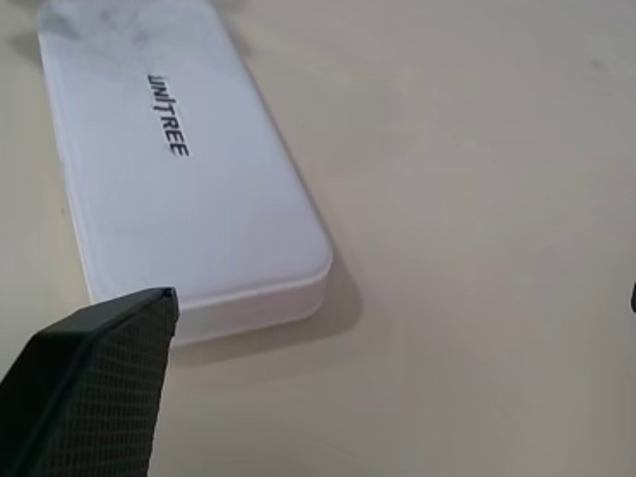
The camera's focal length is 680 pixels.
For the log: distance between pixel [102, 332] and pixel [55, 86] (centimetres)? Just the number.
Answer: 18.7
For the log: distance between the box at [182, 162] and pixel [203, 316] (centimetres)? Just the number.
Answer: 5.9
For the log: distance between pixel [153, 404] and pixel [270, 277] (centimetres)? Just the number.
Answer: 10.1
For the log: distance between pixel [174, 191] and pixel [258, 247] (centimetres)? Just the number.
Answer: 3.4
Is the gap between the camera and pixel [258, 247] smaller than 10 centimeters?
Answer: No
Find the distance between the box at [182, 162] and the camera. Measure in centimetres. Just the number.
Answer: 22.2
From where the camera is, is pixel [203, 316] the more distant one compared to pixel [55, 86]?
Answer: No
